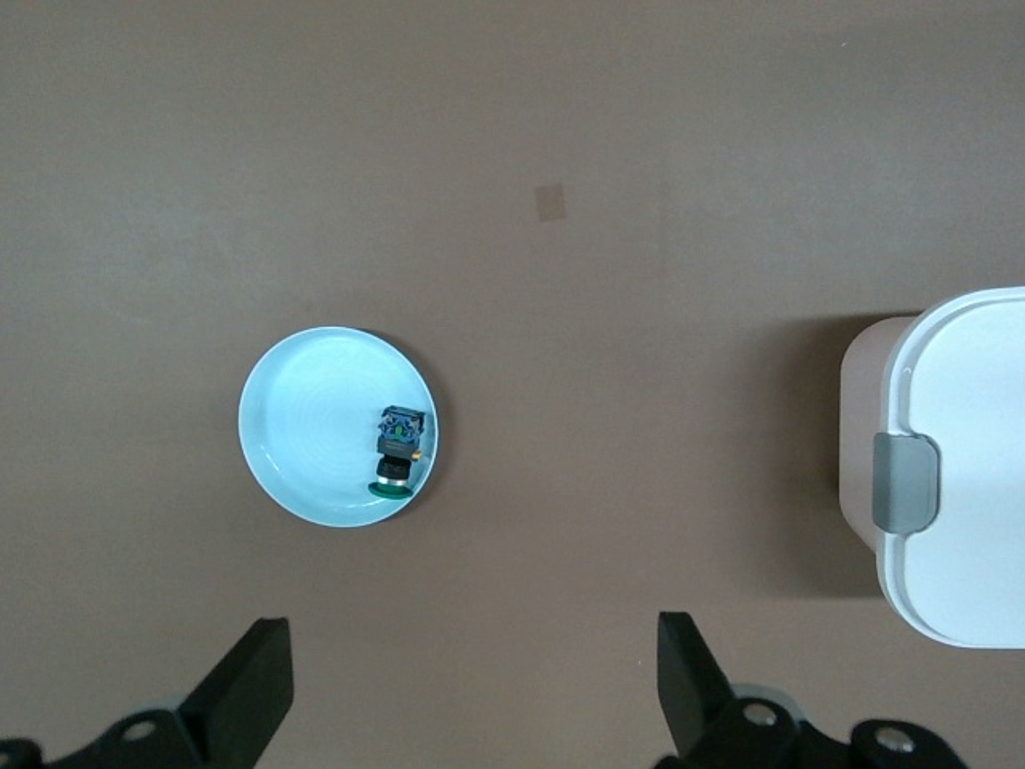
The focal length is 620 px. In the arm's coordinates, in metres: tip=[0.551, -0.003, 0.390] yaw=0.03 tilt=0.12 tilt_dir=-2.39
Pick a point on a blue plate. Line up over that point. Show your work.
Blue plate: at (322, 385)
Where the gripper would land: (544, 387)
Error right in the image ≈ -0.204 m
Error up in the image ≈ 0.004 m
Image right, in the arm's axes = (cos(yaw), sin(yaw)) = (cos(0.03), sin(0.03)) = (1.000, 0.030)
Image up, in the arm's axes = (-sin(yaw), cos(yaw)) = (-0.030, 1.000)
Move = error right × image right + error up × image up = -0.204 × (1.000, 0.030) + 0.004 × (-0.030, 1.000) = (-0.204, -0.002) m
New position = tip + move = (0.551, -0.003) + (-0.204, -0.002) = (0.347, -0.005) m
Length of the move = √((-0.204)² + (-0.002)²) = 0.204 m
Lined up before the move (within 0.02 m)? 0.204 ≥ 0.02, so no
